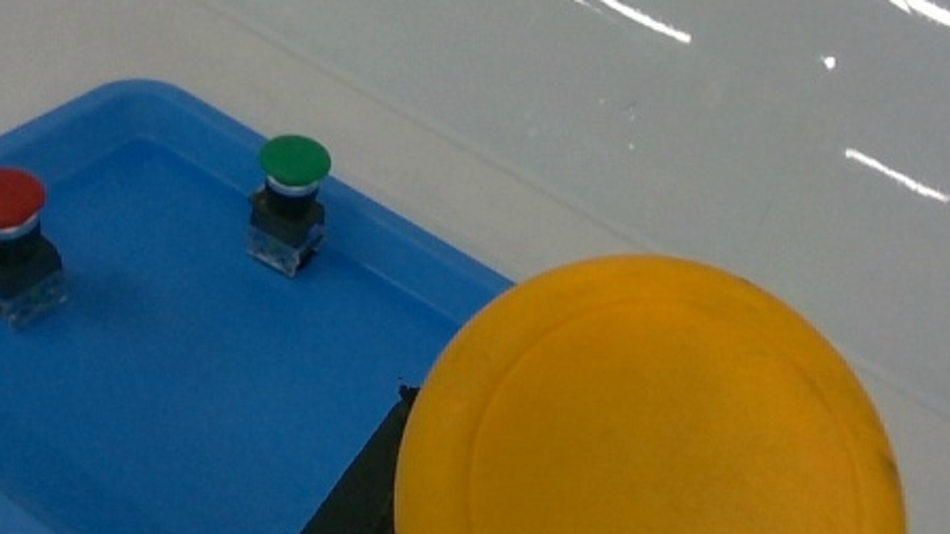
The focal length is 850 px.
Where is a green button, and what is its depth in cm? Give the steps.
Location: (295, 159)
Edge pixels: (259, 161), (329, 161)
Apparent size = 329 − 259 = 70 px
True size ≈ 3.6 cm
Distance = focal length × true size / apparent size = 850 × 3.6 / 70 = 43.7 cm
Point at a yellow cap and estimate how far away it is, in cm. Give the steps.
Location: (654, 520)
Edge pixels: (397, 491), (900, 491)
Apparent size = 900 − 397 = 503 px
True size ≈ 4.0 cm
Distance = focal length × true size / apparent size = 850 × 4.0 / 503 = 6.8 cm
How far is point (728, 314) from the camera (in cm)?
7.0
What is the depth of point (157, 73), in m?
0.597
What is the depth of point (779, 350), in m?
0.069
